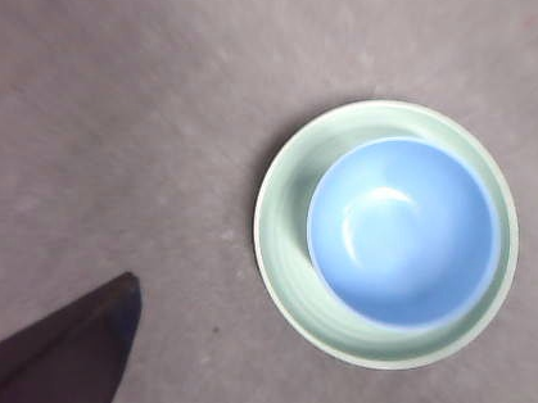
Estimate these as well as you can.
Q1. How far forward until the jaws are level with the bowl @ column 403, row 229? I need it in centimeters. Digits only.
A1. 30.3

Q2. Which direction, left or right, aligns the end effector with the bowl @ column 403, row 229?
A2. right

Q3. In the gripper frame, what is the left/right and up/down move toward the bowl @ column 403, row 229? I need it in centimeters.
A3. right 3.7 and down 15.2

